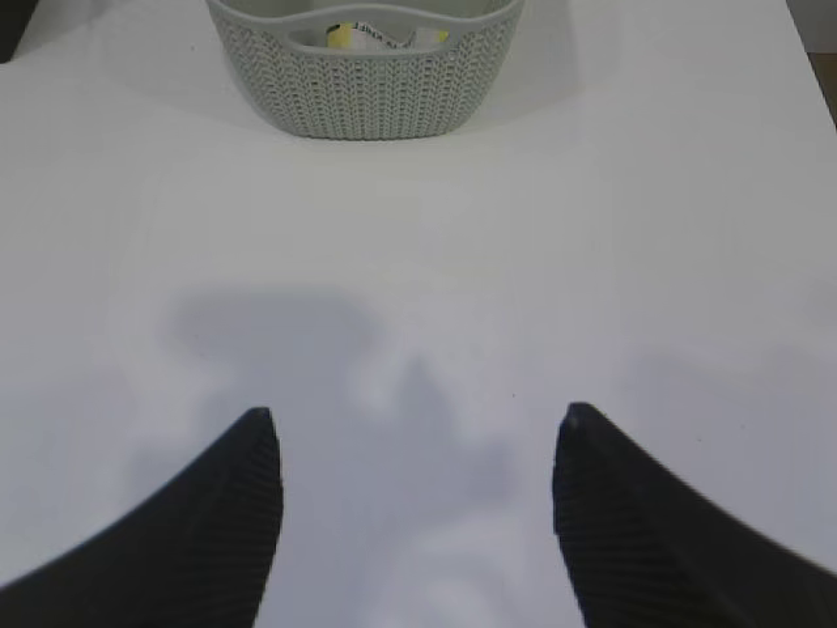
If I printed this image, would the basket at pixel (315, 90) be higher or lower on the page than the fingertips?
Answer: Higher
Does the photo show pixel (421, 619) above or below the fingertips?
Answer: Below
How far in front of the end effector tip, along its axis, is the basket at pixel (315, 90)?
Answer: 22.3 cm
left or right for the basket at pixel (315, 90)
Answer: Left
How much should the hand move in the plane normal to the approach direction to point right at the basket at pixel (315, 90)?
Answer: 4.3 cm left, then 3.2 cm up
